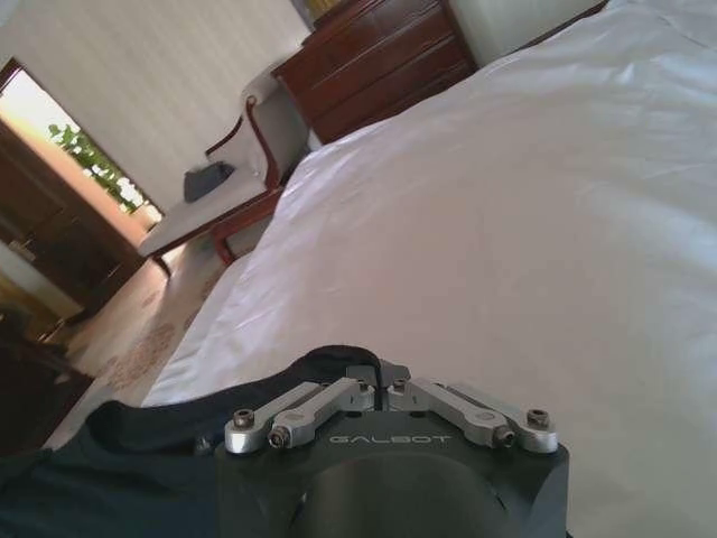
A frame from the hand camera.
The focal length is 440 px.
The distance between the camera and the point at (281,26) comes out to 119.9 in.
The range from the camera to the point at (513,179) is 28.5 in.
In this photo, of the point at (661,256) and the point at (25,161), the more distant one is the point at (25,161).
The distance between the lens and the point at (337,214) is 41.0 in.
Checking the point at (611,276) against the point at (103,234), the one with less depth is the point at (611,276).
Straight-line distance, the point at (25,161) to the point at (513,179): 193.4 in.
